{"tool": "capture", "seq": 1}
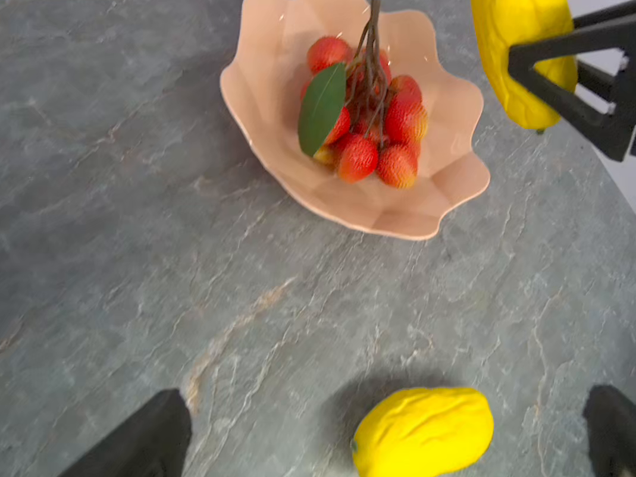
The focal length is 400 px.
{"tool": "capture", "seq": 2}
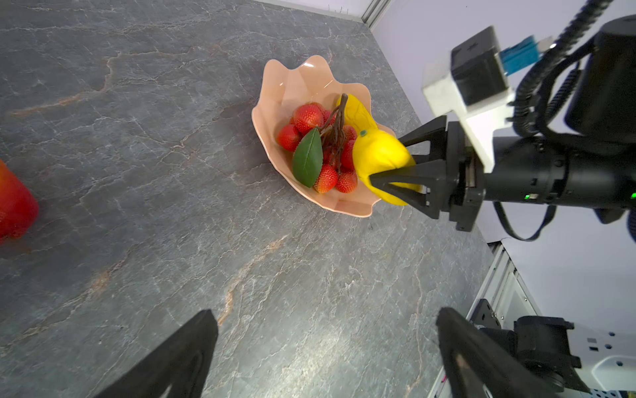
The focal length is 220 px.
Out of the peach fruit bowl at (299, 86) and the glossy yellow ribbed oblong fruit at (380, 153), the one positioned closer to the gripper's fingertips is the glossy yellow ribbed oblong fruit.
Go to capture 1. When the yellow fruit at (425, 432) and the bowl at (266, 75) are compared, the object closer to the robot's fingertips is the yellow fruit.
